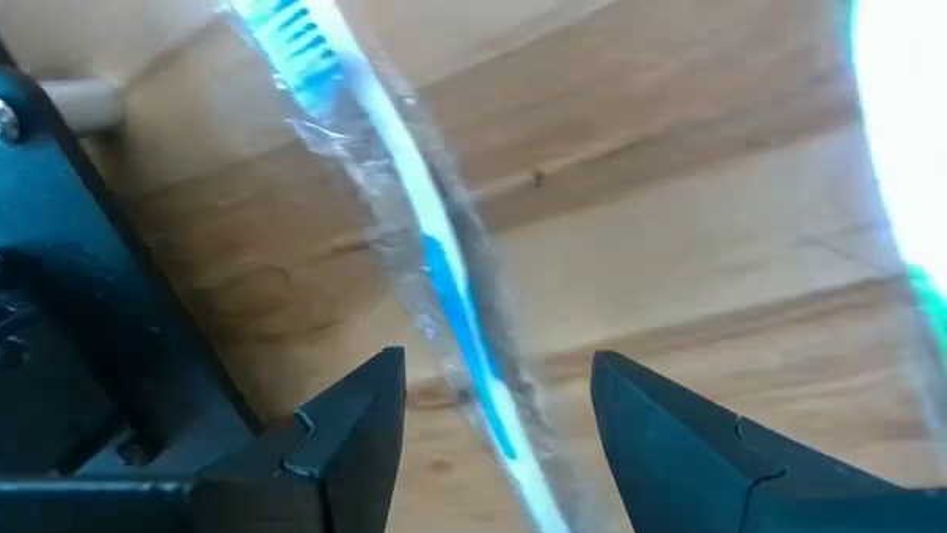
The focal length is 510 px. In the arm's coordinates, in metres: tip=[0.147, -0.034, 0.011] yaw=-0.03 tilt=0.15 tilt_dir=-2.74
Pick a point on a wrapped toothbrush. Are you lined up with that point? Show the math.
Wrapped toothbrush: at (445, 299)
Spot straight below the gripper: (498, 339)
Gap right in the picture ≈ -0.013 m
Gap up in the picture ≈ 0.010 m
Picture right, in the arm's axes = (cos(yaw), sin(yaw)) = (cos(-0.03), sin(-0.03)) = (1.000, -0.030)
Picture up, in the arm's axes = (-sin(yaw), cos(yaw)) = (0.030, 1.000)
Move = gap right · picture right + gap up · picture up = -0.013 · (1.000, -0.030) + 0.010 · (0.030, 1.000) = (-0.013, 0.010) m
Goal = tip + move = (0.147, -0.034) + (-0.013, 0.010) = (0.134, -0.024) m
Length of the move = √((-0.013)² + 0.010²) = 0.016 m
Lined up (within 0.02 m)? 0.016 < 0.02, so yes
